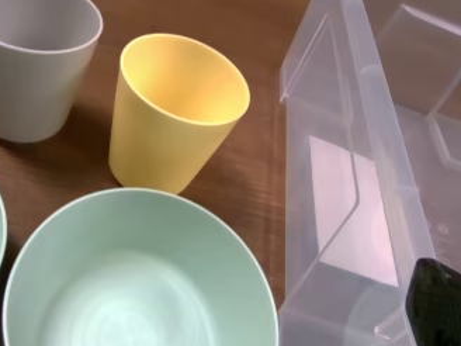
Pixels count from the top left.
### If the wrist camera were remounted upside down, on which side of the grey cup at (33, 24) would the gripper show up in its photos, right or left?
left

### If you scatter-plot the objects' pixel coordinates on matplotlib's default y-up axes without inverting them, which of the yellow cup at (183, 94) or the grey cup at (33, 24) is plotted higher?
the yellow cup

### Is a rightward move in the image the correct choice for getting from the grey cup at (33, 24) to the yellow cup at (183, 94)?
yes

### From which side should air be blown at the green bowl at (139, 296) to move it toward the photo's middle, right or left?
left

### Would a person facing the camera need to reach to their left to get the green bowl at (139, 296)?
no

